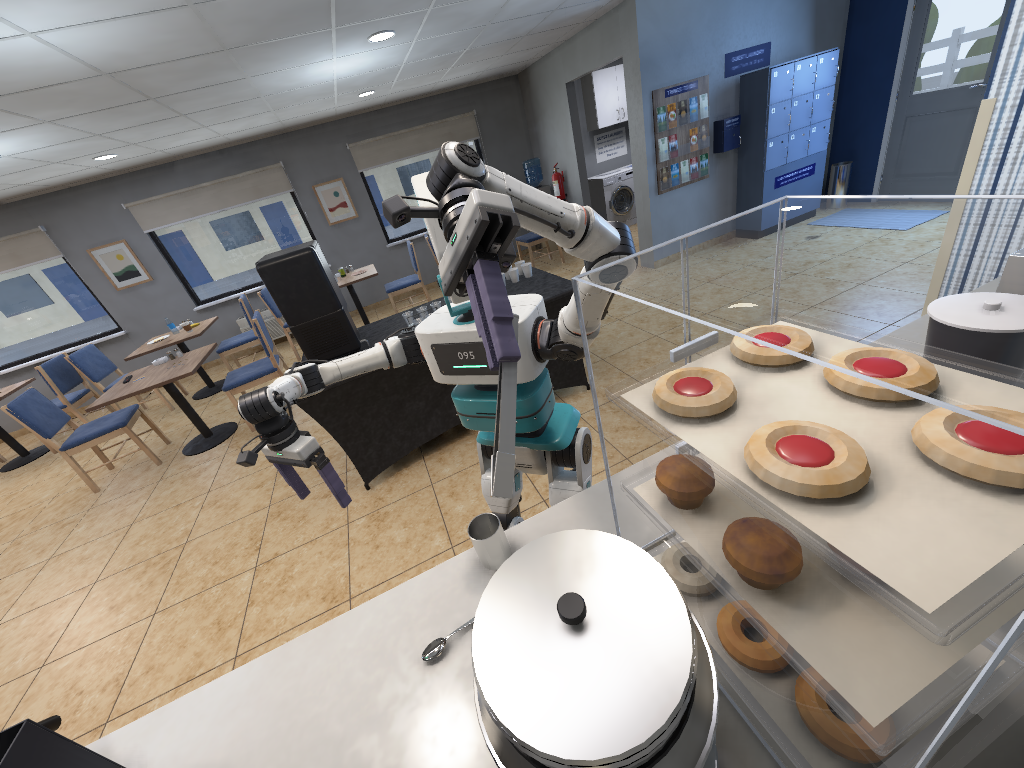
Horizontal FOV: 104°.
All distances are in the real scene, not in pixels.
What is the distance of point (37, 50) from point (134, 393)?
7.249 ft

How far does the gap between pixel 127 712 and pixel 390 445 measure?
156.3 cm

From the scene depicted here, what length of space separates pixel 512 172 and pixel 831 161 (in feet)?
13.761

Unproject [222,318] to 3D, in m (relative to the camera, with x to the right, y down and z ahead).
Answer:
(-4.051, -0.917, 5.613)

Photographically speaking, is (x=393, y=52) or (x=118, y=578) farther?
(x=393, y=52)

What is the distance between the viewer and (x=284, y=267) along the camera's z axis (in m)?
2.176

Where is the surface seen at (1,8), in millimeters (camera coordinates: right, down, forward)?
(-1807, -1329, 1420)

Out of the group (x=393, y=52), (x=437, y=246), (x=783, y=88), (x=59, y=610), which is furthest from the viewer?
(x=783, y=88)

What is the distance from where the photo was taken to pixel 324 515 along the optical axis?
2.457 meters

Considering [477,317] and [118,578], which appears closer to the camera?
[477,317]

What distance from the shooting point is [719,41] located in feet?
12.829

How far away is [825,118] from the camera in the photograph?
14.076 feet

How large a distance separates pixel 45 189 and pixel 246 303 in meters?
2.286

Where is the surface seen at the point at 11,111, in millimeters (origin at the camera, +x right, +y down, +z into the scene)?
(-2802, -1526, 2246)

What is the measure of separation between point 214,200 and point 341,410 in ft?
15.161

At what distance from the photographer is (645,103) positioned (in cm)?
388.5

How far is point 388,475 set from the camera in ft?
8.644

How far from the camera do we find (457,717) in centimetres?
59.8

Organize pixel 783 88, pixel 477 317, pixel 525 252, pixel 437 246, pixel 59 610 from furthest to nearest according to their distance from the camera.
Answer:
pixel 525 252
pixel 783 88
pixel 59 610
pixel 437 246
pixel 477 317

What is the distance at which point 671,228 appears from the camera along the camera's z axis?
455.1 centimetres

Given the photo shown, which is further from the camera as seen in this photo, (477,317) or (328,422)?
(328,422)

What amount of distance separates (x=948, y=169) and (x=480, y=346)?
5875mm

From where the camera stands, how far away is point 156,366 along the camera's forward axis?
359.5 centimetres
